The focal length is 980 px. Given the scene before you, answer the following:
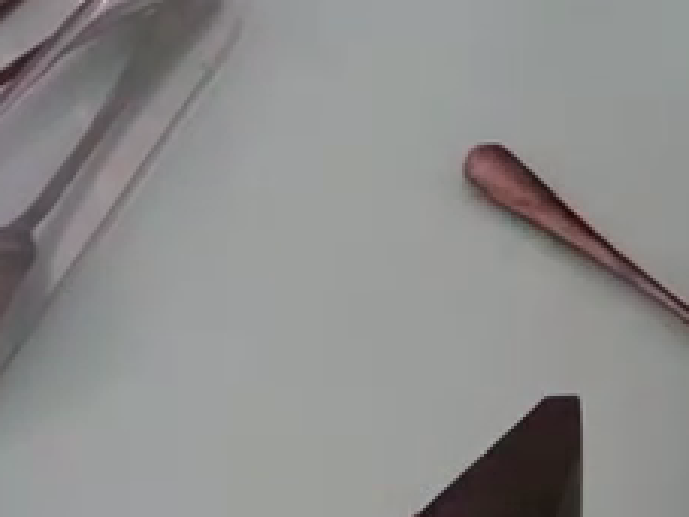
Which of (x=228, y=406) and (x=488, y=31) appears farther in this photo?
(x=488, y=31)

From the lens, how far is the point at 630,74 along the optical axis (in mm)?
384

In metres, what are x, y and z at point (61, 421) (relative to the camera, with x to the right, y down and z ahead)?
(-0.079, 0.047, 0.307)

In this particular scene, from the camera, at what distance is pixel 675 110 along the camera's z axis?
14.62 inches

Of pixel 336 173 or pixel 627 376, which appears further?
pixel 336 173

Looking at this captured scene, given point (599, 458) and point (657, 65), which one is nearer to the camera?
point (599, 458)

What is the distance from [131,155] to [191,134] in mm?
22

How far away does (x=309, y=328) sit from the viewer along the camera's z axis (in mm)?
321

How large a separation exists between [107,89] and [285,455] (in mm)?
162

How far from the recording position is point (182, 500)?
290 mm

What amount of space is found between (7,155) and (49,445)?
0.112 m

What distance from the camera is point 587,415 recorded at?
0.296 m

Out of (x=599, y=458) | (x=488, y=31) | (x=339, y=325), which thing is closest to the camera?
(x=599, y=458)

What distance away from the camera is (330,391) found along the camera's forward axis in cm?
30.7

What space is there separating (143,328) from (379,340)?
0.072m

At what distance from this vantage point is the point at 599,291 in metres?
0.324

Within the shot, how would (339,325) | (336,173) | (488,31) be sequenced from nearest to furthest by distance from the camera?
(339,325), (336,173), (488,31)

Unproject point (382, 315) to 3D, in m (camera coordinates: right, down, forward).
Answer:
(0.013, 0.019, 0.323)

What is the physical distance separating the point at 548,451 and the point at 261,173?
11.09 inches

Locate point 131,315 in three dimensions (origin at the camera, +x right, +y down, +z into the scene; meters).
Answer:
(-0.064, 0.018, 0.328)

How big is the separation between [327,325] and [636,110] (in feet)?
0.495

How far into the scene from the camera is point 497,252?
1.102 ft

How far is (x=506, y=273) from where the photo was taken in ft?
1.083
